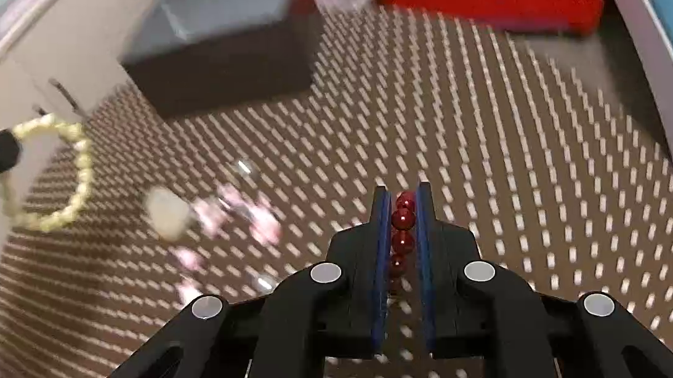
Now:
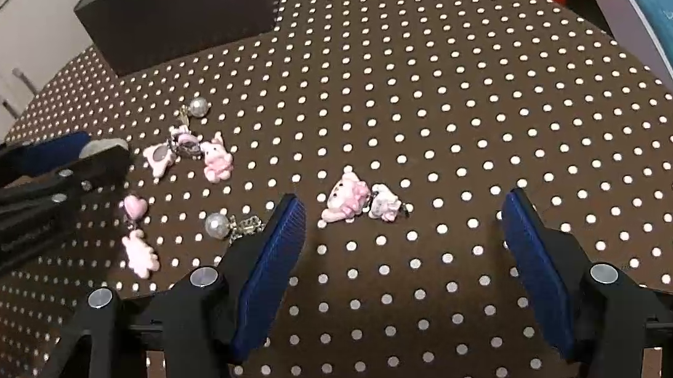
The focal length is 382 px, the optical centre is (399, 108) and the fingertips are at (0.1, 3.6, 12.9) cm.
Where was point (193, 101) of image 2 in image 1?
[240, 162]
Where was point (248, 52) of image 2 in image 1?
[287, 111]
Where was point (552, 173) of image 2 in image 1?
[550, 243]
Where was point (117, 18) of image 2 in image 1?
[164, 74]
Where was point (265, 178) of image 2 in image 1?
[308, 244]
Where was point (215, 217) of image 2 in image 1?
[263, 274]
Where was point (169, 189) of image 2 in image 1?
[222, 246]
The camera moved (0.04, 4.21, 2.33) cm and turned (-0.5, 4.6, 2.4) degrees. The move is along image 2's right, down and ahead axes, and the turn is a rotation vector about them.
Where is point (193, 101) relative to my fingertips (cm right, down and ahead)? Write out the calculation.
In image 1: (240, 162)
Lens distortion: too large to triangulate
Depth ≈ 19.2 cm
Right of the camera ≈ -11.6 cm
Down from the camera ≈ -0.4 cm
From the fingertips = (right, down, depth) - fingertips = (-11.6, -0.4, 19.2) - (0.1, 3.6, 12.9) = (-11.7, -4.0, 6.3) cm
Is that point where the fingertips would close? no
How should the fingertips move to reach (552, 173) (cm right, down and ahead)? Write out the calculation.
In image 1: (550, 243)
Lens distortion: too large to triangulate
Depth ≈ 15.1 cm
Right of the camera ≈ 6.5 cm
Down from the camera ≈ 2.7 cm
From the fingertips = (right, down, depth) - fingertips = (6.5, 2.7, 15.1) - (0.1, 3.6, 12.9) = (6.4, -0.9, 2.2) cm
Is that point where the fingertips would close? no
